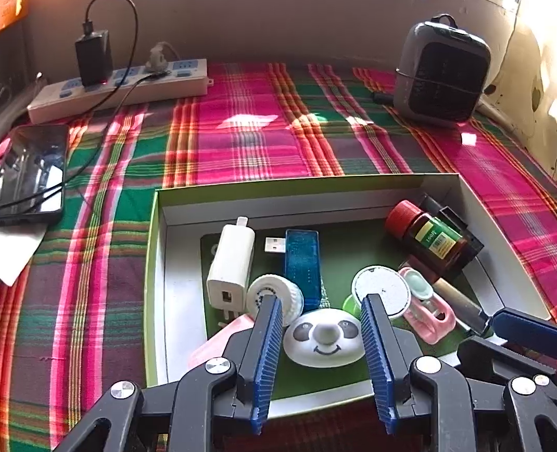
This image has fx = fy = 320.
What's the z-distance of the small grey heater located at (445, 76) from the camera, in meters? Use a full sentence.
The z-distance from the camera to the small grey heater located at (445, 76) is 0.322 m.
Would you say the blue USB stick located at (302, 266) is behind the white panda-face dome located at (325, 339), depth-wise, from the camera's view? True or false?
True.
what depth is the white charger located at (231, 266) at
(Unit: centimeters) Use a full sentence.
The distance between the lens and the white charger located at (231, 266) is 17.1 cm.
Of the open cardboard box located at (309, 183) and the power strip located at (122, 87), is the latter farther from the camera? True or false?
True.
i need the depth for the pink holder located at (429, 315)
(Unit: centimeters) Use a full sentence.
The estimated depth of the pink holder located at (429, 315) from the camera is 16.9 cm.
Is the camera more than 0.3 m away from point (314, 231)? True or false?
False.
